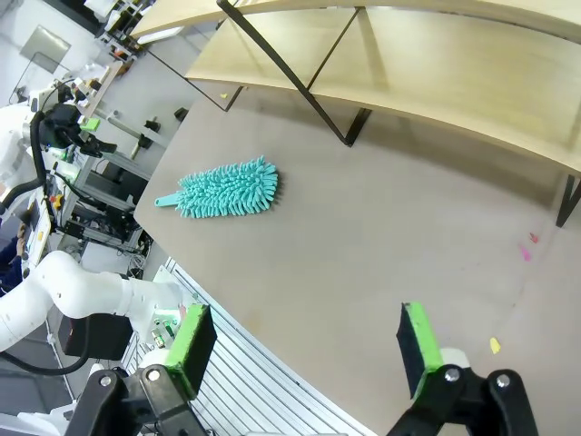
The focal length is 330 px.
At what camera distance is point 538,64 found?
0.924 feet

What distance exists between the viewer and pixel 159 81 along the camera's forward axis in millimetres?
3285

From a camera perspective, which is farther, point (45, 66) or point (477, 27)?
point (45, 66)

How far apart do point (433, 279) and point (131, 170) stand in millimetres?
2132

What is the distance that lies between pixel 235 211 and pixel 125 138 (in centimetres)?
299.2

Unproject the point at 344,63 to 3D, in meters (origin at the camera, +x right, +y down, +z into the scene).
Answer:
(0.081, -0.244, 0.450)

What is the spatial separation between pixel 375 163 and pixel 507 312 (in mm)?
329

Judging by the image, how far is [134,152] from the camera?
2807mm

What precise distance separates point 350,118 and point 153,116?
2.981 metres

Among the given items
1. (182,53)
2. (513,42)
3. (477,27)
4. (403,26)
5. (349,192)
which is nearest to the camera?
(513,42)

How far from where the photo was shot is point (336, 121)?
2.080 ft

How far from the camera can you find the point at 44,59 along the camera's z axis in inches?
147.85

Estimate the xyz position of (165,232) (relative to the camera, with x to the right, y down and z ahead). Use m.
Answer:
(-0.331, 0.023, 0.821)

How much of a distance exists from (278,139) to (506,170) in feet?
1.529

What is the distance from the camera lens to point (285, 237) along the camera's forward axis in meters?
0.609

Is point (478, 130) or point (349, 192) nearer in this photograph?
point (478, 130)

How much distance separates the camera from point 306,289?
0.552 meters

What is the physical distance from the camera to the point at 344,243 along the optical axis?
541 mm

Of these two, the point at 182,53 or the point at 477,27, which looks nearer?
the point at 477,27

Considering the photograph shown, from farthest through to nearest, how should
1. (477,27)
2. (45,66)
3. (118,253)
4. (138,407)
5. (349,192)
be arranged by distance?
(45,66), (118,253), (349,192), (477,27), (138,407)

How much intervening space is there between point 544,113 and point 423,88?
156mm

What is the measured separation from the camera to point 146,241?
7.893 feet

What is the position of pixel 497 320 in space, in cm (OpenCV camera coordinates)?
(28.5, 13.2, 37.4)
